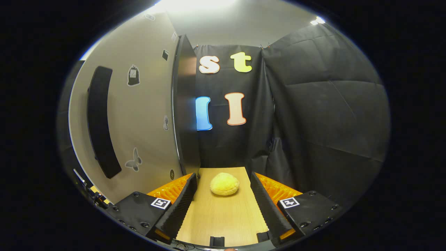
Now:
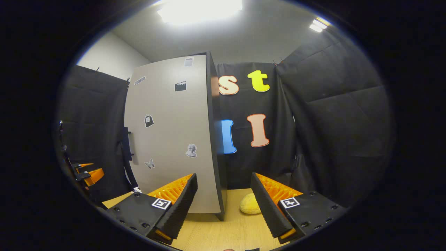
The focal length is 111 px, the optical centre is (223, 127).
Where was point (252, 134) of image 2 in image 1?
[229, 112]
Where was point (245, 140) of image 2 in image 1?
[222, 117]
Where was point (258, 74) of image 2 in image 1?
[241, 55]
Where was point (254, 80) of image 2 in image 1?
[237, 61]
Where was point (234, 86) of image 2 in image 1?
[215, 66]
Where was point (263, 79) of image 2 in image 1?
[246, 61]
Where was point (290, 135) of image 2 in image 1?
[268, 116]
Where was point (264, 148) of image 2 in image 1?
[241, 127]
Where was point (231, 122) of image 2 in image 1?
[208, 99]
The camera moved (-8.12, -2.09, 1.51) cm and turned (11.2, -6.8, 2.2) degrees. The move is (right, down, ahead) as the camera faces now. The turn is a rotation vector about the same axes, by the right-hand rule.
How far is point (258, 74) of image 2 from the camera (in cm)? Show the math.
Same point in image 1: (241, 55)
Lens distortion: too large to triangulate
Estimated depth ~ 90.1 cm
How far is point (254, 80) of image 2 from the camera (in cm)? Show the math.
Same point in image 1: (237, 61)
Lens distortion: too large to triangulate
Estimated depth ~ 89.4 cm
